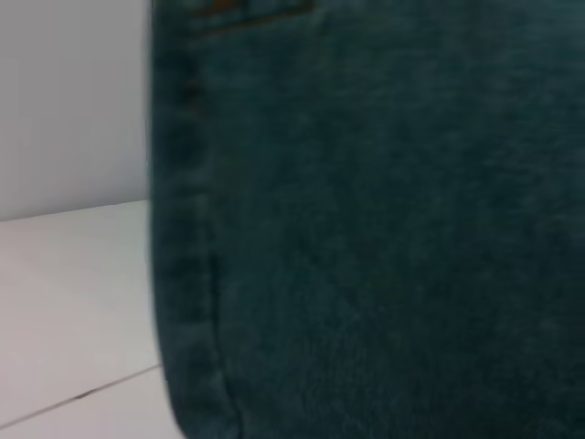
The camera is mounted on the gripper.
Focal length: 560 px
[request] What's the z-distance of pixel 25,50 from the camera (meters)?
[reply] Close to 0.888 m.
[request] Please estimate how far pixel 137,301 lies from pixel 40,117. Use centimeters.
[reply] My estimate is 51.4 cm.
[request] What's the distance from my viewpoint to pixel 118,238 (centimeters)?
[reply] 80.4 cm from the camera.
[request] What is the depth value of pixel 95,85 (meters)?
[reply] Pixel 95,85 sits about 0.992 m away.
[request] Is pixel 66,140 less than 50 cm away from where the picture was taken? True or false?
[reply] False.
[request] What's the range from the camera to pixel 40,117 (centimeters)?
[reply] I'd say 92.7 cm.
